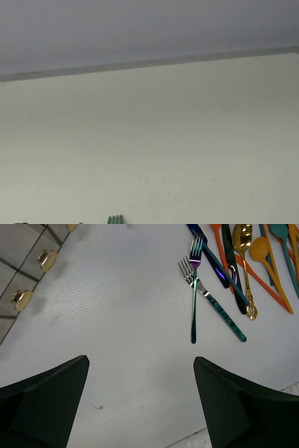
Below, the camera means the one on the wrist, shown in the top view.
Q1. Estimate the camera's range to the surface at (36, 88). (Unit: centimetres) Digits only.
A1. 73

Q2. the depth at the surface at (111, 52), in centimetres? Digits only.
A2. 76

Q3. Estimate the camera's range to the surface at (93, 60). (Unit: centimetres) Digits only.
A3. 77

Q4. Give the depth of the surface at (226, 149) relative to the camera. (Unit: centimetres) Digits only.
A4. 61

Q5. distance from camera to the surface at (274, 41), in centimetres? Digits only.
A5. 76

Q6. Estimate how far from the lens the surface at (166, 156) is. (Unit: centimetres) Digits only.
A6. 61

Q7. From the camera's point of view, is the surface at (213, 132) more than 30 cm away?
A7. Yep

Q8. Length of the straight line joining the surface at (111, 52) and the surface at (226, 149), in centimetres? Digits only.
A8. 27

